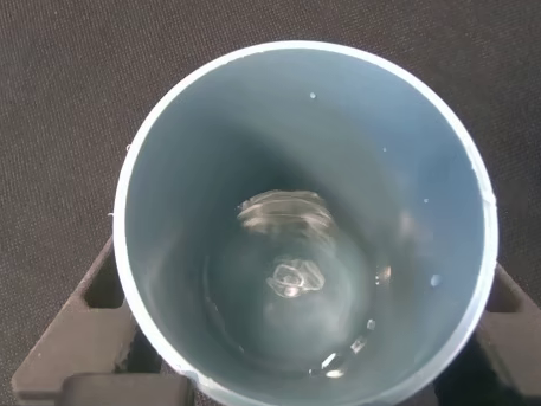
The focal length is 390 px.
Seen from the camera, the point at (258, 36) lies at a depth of 193 mm.
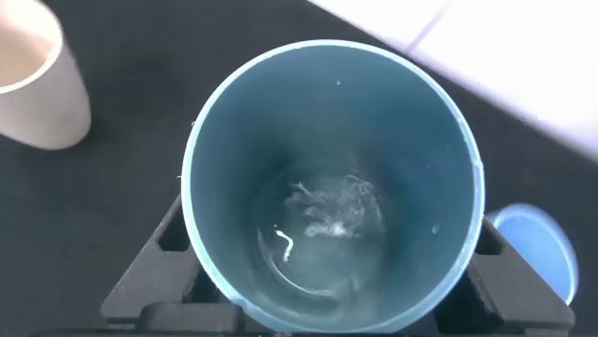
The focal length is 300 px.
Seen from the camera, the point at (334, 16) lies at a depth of 397 mm.
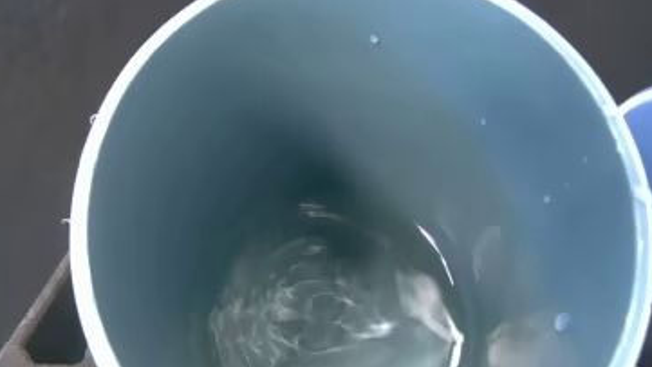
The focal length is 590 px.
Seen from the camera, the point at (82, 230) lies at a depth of 75 mm.
